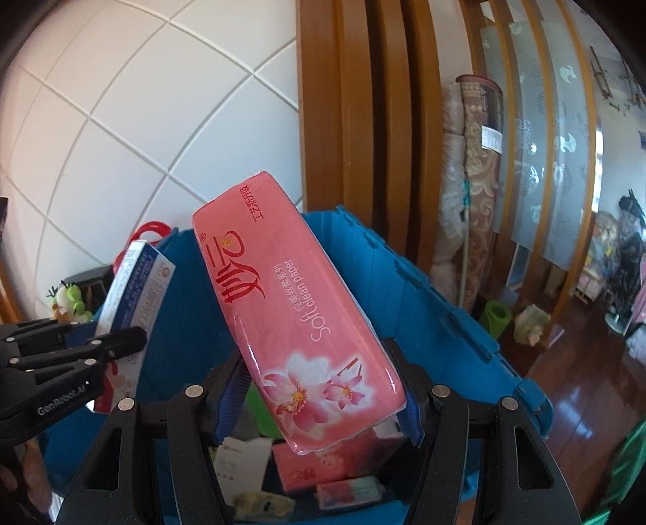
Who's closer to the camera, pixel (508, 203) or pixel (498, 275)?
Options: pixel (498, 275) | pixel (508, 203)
pixel (508, 203)

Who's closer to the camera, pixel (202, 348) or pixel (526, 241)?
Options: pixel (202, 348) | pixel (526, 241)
pixel (202, 348)

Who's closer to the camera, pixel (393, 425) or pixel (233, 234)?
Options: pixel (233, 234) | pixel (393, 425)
pixel (233, 234)

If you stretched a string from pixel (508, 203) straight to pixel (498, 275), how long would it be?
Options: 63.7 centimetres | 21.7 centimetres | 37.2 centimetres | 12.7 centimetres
37.2 centimetres

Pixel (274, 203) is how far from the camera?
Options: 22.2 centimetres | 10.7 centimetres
10.7 centimetres

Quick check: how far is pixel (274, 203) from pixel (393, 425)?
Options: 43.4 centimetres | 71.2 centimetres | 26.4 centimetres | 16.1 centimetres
26.4 centimetres

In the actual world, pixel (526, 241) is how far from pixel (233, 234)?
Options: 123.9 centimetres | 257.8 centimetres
123.9 centimetres

